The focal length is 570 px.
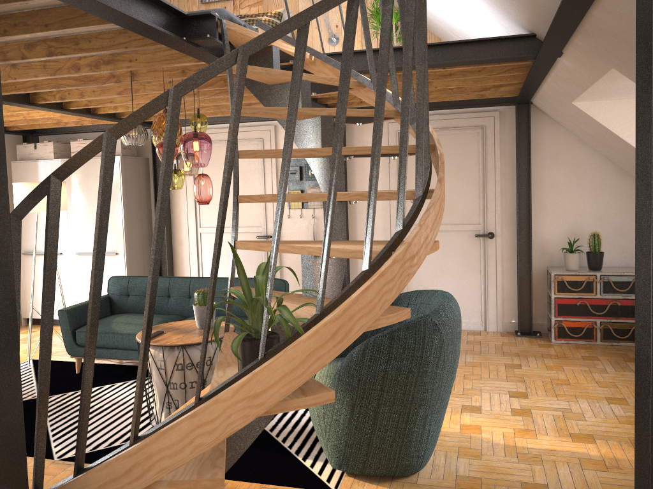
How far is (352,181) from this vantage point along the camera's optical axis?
247 inches

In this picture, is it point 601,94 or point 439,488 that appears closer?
point 439,488

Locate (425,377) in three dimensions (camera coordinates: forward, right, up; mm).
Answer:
(2884, 503, -801)

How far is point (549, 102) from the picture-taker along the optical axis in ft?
16.5

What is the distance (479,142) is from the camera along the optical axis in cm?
587

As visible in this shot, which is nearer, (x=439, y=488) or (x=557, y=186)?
(x=439, y=488)

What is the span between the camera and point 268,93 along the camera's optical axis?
337 centimetres

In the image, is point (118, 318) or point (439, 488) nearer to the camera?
point (439, 488)

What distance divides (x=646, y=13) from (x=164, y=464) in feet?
5.99

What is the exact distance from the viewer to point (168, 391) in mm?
3711

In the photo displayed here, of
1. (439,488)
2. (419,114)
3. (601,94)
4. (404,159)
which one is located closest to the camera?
(404,159)

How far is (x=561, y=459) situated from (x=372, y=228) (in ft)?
6.86

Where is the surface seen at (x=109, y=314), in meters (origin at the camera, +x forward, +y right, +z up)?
(5.46, -2.10, -0.91)

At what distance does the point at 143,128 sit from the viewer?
4011 mm

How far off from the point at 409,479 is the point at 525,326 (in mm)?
3213

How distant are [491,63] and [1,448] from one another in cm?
333

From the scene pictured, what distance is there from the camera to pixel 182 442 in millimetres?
1817

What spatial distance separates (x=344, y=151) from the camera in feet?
9.43

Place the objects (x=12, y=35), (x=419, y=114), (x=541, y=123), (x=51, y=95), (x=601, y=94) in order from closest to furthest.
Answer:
(x=419, y=114) < (x=12, y=35) < (x=601, y=94) < (x=51, y=95) < (x=541, y=123)

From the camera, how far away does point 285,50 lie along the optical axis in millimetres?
3478

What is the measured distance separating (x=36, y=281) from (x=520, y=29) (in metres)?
6.01

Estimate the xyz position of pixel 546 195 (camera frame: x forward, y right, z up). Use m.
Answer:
(5.76, 2.24, 0.25)

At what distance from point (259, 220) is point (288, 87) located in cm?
343
